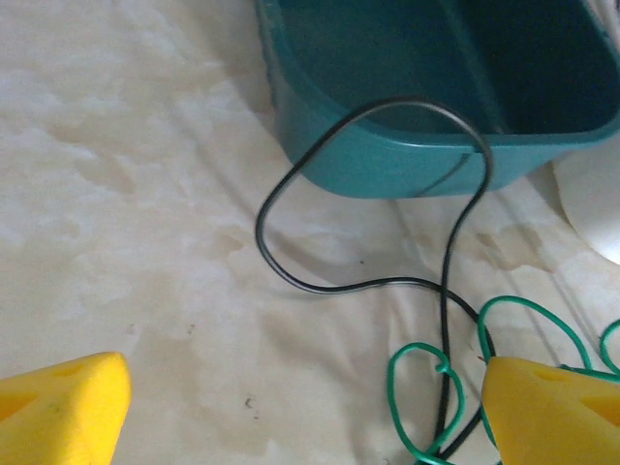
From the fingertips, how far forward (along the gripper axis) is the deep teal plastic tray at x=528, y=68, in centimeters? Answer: ~16.5 centimeters.
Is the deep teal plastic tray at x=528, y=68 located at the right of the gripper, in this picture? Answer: Yes.
